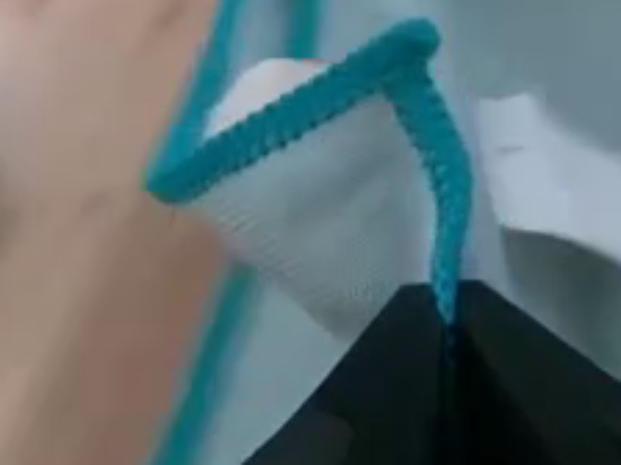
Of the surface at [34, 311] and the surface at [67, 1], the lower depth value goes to the surface at [34, 311].
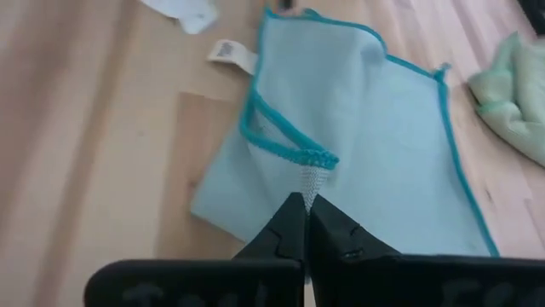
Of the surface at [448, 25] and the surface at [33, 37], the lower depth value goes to the surface at [33, 37].
